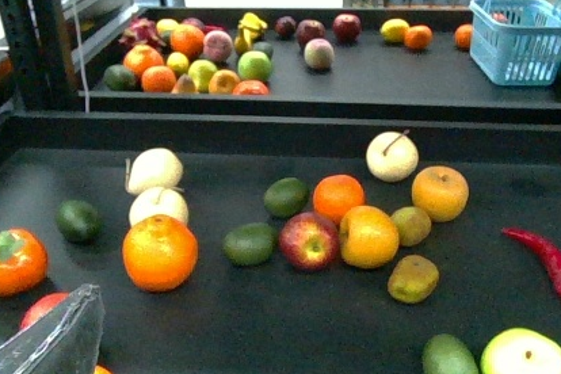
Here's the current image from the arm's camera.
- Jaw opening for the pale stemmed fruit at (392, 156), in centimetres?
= 9.0
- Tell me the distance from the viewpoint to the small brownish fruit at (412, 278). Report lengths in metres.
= 0.683
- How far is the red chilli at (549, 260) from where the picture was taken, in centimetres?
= 73.4
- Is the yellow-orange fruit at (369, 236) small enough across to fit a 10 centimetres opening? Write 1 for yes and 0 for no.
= 1
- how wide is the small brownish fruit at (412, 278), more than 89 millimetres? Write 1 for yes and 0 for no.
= 0
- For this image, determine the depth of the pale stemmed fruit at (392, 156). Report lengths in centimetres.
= 91.7
